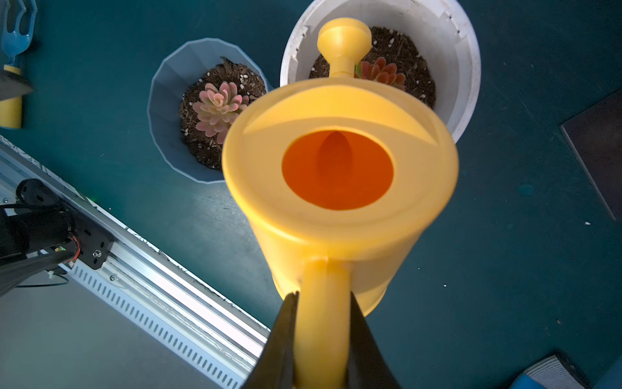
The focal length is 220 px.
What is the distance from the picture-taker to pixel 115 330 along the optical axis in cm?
42.3

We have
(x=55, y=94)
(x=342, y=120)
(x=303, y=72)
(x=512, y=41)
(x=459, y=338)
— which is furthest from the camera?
(x=55, y=94)

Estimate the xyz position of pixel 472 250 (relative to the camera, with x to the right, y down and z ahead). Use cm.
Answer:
(24.7, 9.5, 33.2)

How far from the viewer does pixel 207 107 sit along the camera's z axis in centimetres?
24.2

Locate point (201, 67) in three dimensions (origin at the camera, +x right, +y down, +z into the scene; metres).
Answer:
(-0.130, -0.128, 0.259)

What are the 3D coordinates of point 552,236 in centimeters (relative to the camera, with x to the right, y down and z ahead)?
(35.3, 7.2, 31.7)

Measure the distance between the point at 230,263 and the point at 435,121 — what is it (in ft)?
1.25

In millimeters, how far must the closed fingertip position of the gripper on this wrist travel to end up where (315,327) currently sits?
44

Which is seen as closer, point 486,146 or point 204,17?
point 486,146

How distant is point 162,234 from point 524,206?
0.59m

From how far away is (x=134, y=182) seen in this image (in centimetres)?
39.0

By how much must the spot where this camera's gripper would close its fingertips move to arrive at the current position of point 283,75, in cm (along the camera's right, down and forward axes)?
(-2.5, -14.1, 9.9)

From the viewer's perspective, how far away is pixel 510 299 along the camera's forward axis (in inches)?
13.08

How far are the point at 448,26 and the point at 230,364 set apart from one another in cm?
55.0

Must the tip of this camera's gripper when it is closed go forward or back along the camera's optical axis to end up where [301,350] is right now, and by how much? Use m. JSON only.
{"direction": "back", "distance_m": 0.042}

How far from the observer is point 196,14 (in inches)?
13.72

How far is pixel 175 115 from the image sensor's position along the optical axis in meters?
0.27

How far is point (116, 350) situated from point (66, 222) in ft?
0.82

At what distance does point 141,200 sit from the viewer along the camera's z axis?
0.39 meters

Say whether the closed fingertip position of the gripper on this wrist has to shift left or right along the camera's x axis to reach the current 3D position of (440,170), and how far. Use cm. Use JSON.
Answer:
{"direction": "right", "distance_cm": 4.4}

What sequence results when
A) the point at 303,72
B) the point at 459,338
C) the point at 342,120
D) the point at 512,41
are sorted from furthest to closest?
the point at 459,338 → the point at 512,41 → the point at 303,72 → the point at 342,120

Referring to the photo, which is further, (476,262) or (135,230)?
(135,230)

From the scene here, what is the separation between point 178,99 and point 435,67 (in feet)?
0.96

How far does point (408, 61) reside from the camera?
0.755 ft

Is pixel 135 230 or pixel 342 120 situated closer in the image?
pixel 342 120

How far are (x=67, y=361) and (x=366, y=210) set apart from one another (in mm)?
716

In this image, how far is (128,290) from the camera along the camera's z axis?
1.340 feet
